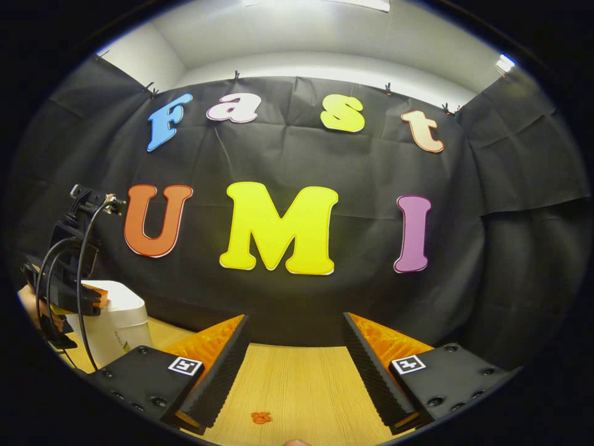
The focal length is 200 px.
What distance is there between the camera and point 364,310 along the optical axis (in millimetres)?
647

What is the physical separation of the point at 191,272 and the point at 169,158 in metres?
0.477

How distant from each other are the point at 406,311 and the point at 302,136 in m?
0.880

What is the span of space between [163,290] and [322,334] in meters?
0.613

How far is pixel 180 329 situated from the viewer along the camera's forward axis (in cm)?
58.0

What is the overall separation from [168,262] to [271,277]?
1.221ft

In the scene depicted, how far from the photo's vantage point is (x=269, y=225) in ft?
2.146

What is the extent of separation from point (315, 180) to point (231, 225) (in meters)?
0.334

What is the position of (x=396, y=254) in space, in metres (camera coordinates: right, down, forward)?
(0.366, 0.131, 0.664)

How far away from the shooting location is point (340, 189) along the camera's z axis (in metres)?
0.677

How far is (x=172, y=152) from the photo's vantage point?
60.4 centimetres

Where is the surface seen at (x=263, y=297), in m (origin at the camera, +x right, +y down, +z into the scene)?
(-0.113, 0.288, 0.634)

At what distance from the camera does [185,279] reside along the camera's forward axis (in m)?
0.588

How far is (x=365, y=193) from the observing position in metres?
0.680

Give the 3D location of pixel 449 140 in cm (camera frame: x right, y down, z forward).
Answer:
(79.2, -49.3, 73.2)

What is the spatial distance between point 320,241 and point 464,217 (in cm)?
70.8

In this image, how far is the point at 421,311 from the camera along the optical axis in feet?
2.141

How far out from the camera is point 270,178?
0.668 metres
